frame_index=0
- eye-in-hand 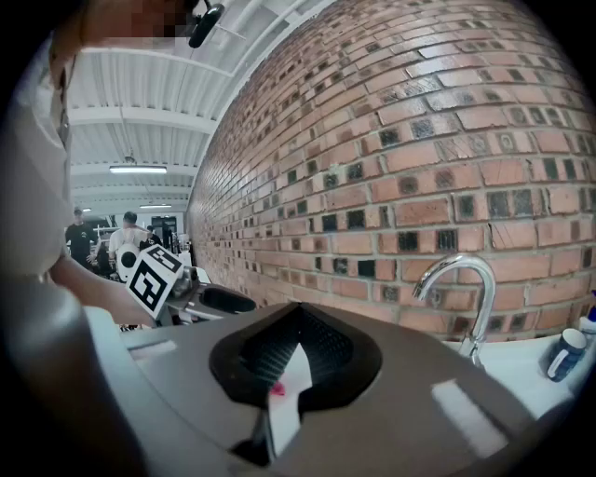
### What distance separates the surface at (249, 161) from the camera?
70.4 cm

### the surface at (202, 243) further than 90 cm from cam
yes

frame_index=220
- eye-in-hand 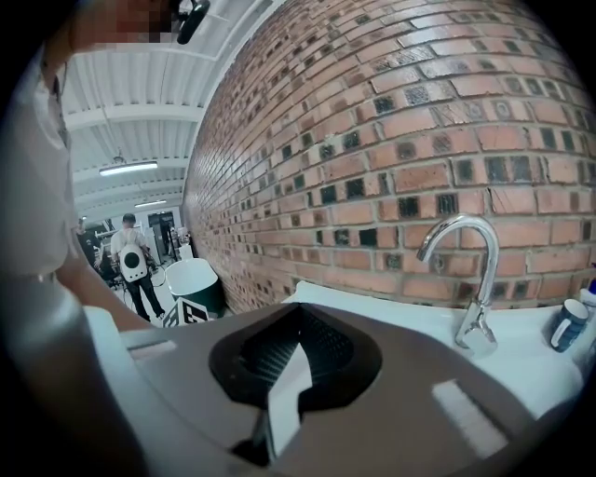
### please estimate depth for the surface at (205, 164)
122.3 cm

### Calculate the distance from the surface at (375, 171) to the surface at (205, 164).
161.6 cm

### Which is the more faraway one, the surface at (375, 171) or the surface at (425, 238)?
the surface at (375, 171)

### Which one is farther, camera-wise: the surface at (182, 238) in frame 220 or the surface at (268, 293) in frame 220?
the surface at (182, 238) in frame 220

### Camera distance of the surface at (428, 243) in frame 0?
22.4 cm

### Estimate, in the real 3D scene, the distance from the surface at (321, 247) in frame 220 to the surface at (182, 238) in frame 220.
431.3 cm

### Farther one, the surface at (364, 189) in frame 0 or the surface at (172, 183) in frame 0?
the surface at (172, 183) in frame 0

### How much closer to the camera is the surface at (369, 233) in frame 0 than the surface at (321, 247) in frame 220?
11.8 cm

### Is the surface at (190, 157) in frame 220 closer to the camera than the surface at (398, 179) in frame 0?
no

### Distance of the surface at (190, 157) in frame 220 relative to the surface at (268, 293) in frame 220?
284.8 cm

